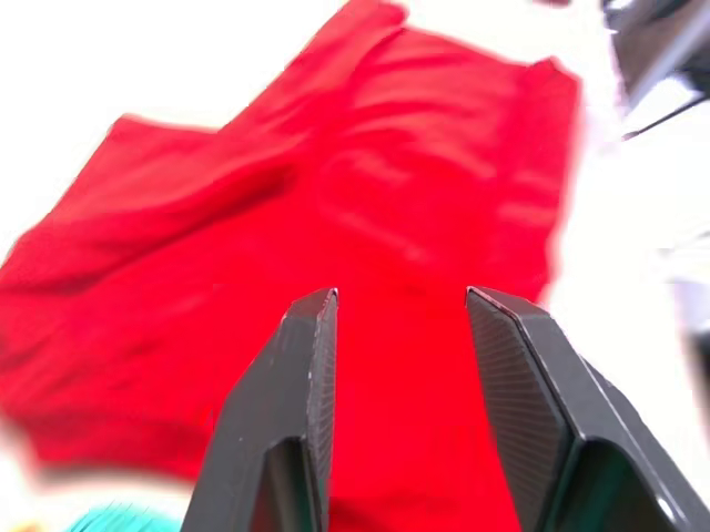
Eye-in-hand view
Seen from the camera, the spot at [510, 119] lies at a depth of 13.8 inches.
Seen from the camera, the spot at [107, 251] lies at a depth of 7.7 inches.
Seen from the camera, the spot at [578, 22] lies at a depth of 20.3 inches.
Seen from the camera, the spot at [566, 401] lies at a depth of 2.4 inches.
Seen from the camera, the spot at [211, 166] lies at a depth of 9.4 inches.
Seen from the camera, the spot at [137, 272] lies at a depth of 7.8 inches.
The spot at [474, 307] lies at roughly 3.6 inches from the camera.
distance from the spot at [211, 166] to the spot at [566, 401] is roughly 8.8 inches
